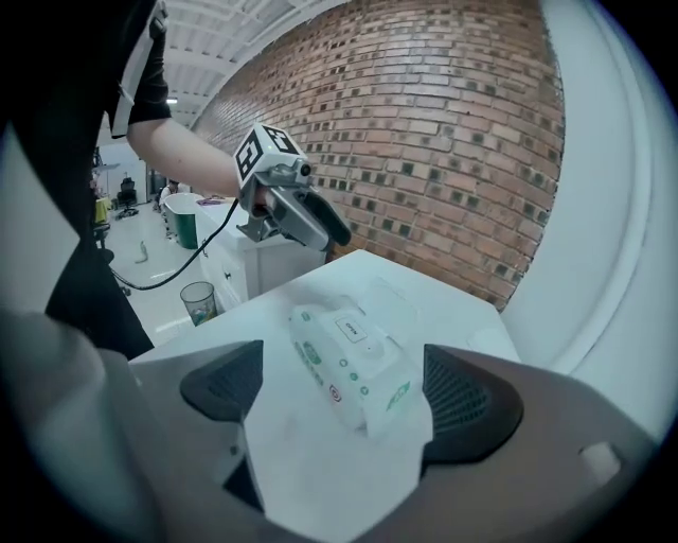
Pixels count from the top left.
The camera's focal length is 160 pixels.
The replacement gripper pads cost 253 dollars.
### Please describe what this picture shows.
A wide-angle view from a gripper shows a white and green plastic package on a white table, with a person holding another gripper device near a brick wall.

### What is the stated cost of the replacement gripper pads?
The stated cost is 253 dollars.

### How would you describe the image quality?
Slightly soft, with fisheye distortion and dark corners.

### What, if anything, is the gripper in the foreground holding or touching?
The gripper in the foreground does not appear to be holding anything.

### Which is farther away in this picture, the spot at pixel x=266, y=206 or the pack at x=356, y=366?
The spot at pixel x=266, y=206

